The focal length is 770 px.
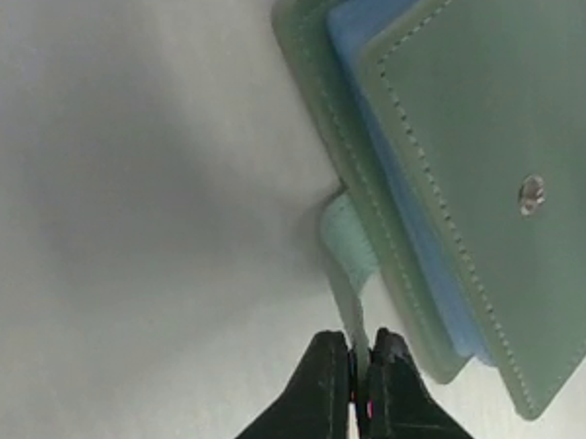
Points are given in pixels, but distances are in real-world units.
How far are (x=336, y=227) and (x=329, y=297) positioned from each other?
1.6cm

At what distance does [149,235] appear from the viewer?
0.474ft

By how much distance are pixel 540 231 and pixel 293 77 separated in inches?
2.52

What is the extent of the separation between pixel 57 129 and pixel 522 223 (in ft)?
0.31

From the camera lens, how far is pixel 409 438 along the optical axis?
90 millimetres

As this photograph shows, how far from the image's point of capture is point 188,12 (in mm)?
138

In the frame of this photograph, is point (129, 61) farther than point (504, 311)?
No

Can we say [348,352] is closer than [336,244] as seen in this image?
Yes

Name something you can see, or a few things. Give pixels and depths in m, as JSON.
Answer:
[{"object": "card holder", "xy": [506, 155], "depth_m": 0.156}]

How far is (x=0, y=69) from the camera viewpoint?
0.409 ft

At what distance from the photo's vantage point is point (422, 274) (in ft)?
0.58

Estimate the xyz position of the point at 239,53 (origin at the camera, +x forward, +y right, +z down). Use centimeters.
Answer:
(14.5, -1.0, -3.1)

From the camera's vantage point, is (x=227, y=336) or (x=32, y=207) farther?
(x=227, y=336)

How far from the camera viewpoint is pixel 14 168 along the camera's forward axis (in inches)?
5.09

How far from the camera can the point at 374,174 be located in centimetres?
16.3

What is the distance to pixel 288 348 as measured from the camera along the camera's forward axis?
0.17 meters

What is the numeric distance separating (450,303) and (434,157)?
0.04m

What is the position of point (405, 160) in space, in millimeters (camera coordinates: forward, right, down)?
(139, 21, -11)
